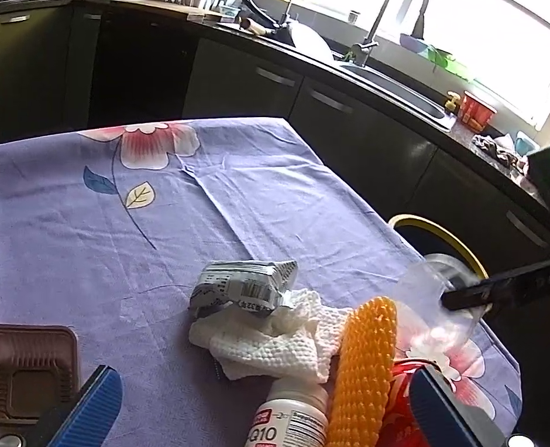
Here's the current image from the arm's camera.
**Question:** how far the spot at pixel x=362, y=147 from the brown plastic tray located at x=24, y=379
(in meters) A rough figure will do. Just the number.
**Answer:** 0.90

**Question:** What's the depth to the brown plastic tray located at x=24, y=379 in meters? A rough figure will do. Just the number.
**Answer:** 0.18

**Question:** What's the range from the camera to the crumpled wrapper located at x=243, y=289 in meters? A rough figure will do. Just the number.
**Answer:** 0.25

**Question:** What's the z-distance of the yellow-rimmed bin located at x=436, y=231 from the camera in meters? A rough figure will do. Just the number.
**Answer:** 0.65

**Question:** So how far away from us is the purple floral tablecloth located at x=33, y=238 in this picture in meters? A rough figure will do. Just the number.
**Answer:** 0.27

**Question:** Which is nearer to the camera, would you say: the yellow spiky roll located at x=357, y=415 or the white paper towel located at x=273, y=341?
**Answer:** yellow spiky roll

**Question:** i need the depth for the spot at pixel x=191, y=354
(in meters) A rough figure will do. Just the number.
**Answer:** 0.24

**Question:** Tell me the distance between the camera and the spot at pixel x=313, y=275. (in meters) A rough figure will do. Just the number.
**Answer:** 0.35

